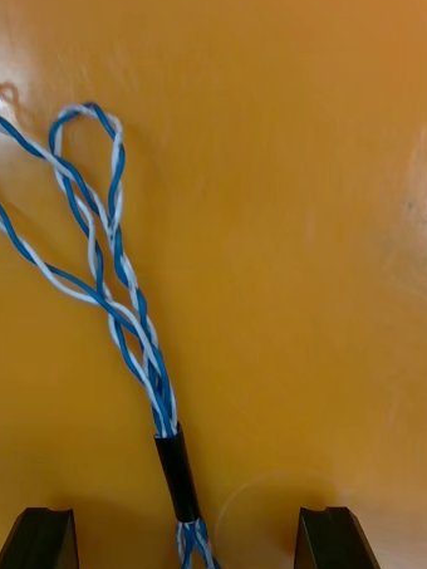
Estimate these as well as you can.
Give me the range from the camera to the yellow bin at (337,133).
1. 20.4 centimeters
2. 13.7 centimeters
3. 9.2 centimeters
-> 3. 9.2 centimeters
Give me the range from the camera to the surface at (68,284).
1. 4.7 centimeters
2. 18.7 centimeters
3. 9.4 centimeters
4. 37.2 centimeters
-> 3. 9.4 centimeters
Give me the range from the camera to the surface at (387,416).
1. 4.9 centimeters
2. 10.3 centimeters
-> 2. 10.3 centimeters
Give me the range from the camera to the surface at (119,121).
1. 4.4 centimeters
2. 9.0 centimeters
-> 2. 9.0 centimeters
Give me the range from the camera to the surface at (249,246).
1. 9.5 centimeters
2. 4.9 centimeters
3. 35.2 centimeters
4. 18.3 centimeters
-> 1. 9.5 centimeters
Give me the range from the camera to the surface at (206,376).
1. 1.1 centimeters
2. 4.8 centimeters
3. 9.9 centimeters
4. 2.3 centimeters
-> 3. 9.9 centimeters
